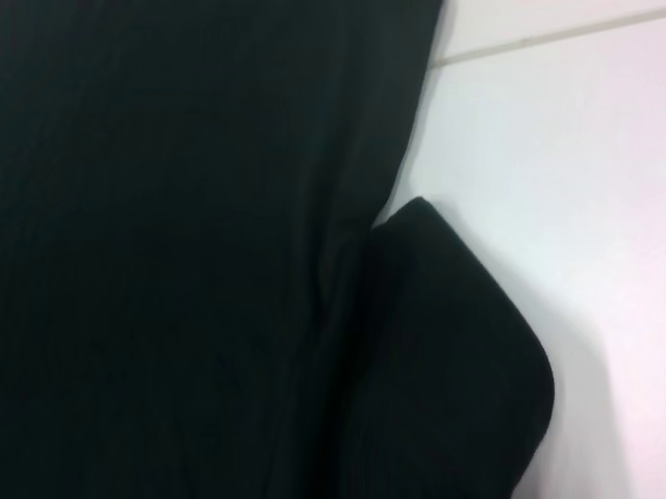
Input: In the actual world, point (110, 370) is how far from the sleeve at (458, 355), in m? Leave out the unit.
Output: 0.167
Input: In the actual world, point (235, 61) is how far from point (483, 311), in m? Leave out the unit.
Output: 0.232
Input: In the actual world, point (416, 38) is how far from point (127, 68), in m? Leave out the unit.
Output: 0.209
